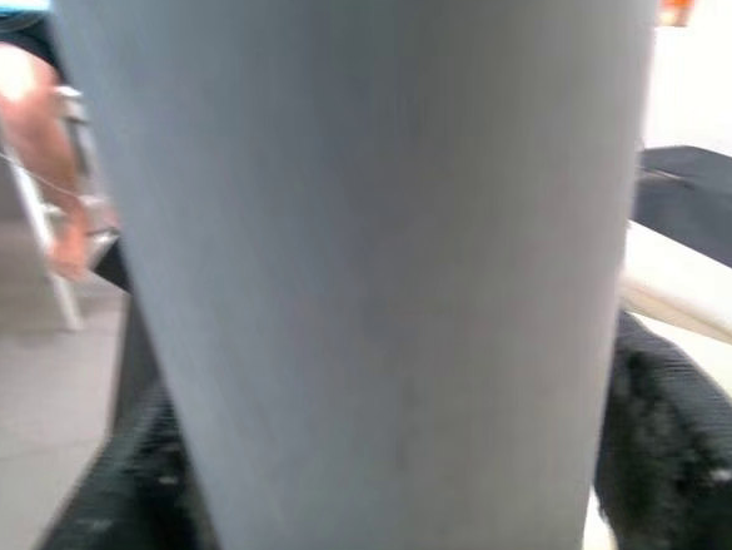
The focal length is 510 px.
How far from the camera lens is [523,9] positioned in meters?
0.04

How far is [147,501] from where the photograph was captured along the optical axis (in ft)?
0.19

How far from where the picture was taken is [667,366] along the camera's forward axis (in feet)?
0.21

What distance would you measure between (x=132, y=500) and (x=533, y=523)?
0.150ft

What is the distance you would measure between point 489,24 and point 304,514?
2.06 inches

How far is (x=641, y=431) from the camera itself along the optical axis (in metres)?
0.06

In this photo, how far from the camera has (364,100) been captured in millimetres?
43

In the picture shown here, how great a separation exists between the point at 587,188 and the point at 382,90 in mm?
22

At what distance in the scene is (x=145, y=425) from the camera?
0.210 ft

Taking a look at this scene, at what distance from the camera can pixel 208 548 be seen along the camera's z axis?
0.207 feet

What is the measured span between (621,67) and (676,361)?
3.8 cm

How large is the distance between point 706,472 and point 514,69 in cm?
4.9

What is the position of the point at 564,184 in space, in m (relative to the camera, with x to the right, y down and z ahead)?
(0.019, -0.009, 0.048)

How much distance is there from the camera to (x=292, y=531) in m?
0.06

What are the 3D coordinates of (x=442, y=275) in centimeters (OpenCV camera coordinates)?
(0.7, 0.0, 4.9)

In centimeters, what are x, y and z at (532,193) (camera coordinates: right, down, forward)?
(1.6, -0.8, 4.7)

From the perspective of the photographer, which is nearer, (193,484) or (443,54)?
(443,54)

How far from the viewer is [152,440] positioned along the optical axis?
2.44 inches
